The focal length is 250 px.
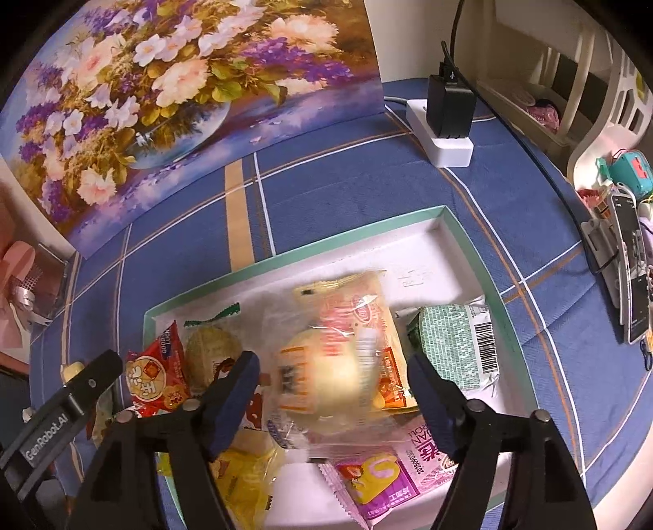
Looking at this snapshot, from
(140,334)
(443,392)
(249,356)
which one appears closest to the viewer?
(443,392)

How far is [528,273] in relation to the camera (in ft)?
0.58

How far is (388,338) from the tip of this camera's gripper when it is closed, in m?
0.04

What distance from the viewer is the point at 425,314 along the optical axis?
156mm

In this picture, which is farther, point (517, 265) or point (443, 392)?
point (517, 265)

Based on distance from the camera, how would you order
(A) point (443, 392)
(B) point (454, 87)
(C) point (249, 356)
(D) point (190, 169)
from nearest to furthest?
(A) point (443, 392) → (C) point (249, 356) → (B) point (454, 87) → (D) point (190, 169)

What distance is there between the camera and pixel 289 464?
15.5 centimetres

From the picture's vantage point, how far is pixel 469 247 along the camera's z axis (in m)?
0.17

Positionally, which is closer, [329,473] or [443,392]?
[443,392]

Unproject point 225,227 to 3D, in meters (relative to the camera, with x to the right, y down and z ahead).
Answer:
(-0.116, -0.065, 0.255)

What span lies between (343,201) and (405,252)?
8.3 cm

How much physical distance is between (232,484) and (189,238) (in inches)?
10.08

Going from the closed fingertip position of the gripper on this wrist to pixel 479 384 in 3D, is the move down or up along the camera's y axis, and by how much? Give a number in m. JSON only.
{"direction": "down", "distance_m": 0.025}

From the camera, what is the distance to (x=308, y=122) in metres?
0.28

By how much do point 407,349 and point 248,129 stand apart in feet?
1.03

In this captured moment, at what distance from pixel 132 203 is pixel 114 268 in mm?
104

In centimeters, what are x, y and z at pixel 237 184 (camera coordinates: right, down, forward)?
(-11.6, -12.8, 27.9)

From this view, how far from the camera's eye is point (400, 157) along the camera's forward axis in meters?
0.25

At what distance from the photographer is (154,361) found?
5.86 inches

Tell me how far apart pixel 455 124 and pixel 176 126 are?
0.33 meters

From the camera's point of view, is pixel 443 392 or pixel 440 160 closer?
pixel 443 392

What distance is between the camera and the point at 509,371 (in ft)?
0.47

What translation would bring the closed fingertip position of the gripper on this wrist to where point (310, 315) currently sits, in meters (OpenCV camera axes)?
(-0.012, -0.021, 0.005)

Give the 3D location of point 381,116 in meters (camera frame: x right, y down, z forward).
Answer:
(0.072, -0.240, 0.289)

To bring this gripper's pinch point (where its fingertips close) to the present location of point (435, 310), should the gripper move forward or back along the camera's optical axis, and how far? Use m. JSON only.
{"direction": "forward", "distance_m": 0.027}

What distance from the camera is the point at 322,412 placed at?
0.354 ft

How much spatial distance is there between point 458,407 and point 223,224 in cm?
27.3
